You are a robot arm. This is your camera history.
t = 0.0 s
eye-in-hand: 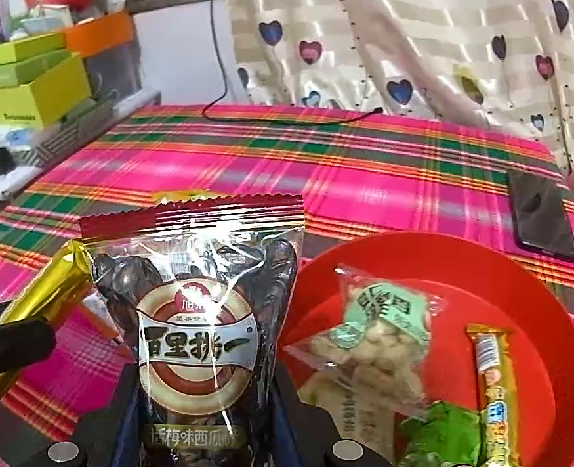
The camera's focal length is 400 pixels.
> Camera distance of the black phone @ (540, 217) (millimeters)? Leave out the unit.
388
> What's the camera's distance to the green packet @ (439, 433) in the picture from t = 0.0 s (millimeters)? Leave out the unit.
177
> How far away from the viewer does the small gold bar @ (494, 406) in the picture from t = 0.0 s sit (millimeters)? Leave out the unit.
203
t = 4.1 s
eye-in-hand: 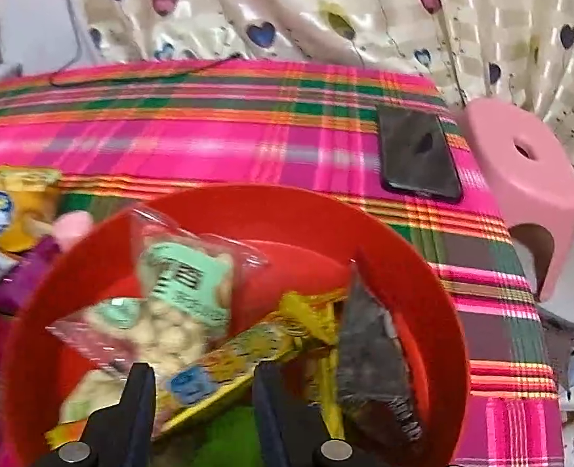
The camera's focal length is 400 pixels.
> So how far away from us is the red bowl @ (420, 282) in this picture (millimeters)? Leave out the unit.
206
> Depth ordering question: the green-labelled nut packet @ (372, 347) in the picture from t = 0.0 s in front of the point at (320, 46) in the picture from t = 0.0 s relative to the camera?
yes
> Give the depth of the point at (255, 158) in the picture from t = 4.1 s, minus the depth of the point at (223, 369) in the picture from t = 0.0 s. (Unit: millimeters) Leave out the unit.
265
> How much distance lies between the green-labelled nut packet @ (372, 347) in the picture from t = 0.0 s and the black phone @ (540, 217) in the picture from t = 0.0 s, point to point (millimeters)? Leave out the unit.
307
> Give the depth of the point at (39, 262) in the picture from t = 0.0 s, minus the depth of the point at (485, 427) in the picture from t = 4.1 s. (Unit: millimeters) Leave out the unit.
187
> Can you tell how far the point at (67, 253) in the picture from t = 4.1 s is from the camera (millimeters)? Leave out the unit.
195
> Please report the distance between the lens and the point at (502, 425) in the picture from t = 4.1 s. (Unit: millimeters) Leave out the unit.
189
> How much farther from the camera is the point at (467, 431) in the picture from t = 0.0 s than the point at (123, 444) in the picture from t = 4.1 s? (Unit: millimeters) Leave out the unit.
114
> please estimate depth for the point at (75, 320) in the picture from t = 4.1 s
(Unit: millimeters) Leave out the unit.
173
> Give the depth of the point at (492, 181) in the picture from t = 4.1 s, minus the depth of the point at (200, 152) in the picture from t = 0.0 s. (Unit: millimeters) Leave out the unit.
-79
